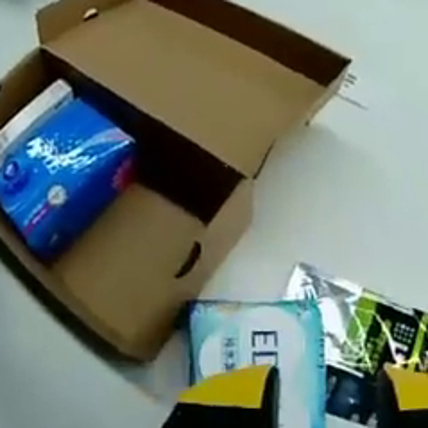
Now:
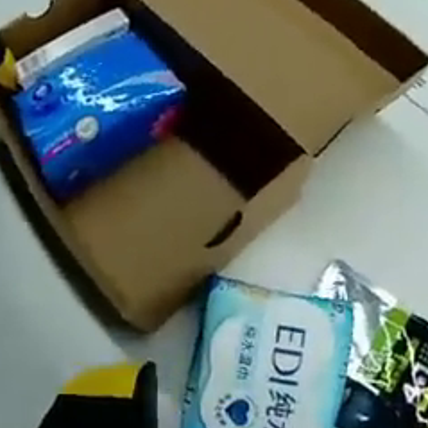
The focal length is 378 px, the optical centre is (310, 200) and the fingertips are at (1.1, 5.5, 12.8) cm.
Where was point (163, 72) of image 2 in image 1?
[112, 130]
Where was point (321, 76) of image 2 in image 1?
[249, 102]
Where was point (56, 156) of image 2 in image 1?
[36, 226]
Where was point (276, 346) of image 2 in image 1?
[254, 350]
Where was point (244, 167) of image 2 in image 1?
[200, 198]
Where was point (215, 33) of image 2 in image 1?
[148, 85]
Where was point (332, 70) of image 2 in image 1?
[256, 95]
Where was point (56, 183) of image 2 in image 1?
[41, 249]
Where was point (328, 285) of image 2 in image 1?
[296, 288]
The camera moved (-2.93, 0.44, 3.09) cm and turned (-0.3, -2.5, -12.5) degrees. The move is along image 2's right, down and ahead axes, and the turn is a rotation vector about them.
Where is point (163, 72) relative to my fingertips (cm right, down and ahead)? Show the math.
In image 1: (112, 130)
Lens distortion: too large to triangulate
Depth ~ 28.9 cm
Right of the camera ~ -12.4 cm
Down from the camera ~ -10.8 cm
From the fingertips = (right, down, depth) - fingertips = (-12.4, -10.8, 28.9) - (1.1, 5.5, 12.8) = (-13.5, -16.3, 16.1) cm
Between the fingers? no
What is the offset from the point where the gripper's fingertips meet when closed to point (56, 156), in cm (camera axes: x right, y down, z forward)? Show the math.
In image 1: (36, 226)
Lens distortion: large, but it has little effect on this depth
Corrected for the turn = (36, 226) rotated by (0.3, 2.5, 12.5) degrees = (61, 167)
Parallax in y = 167 - 156 = 11 px
Pixels from centre = 167 - 200 = -33 px
Depth = (focal length * move down - pixels from centre * move ahead) / parallax = (378 * 0.44 - (-33) * 3.09) / 11 = (166.32 - (-101.97)) / 11 = 268.29 / 11 = 24.4 cm
Right of the camera ~ -19.8 cm
Down from the camera ~ -3.4 cm
From the fingertips = (right, down, depth) - fingertips = (-19.8, -3.4, 24.4) - (1.1, 5.5, 12.8) = (-20.9, -8.9, 11.6) cm
Between the fingers? no
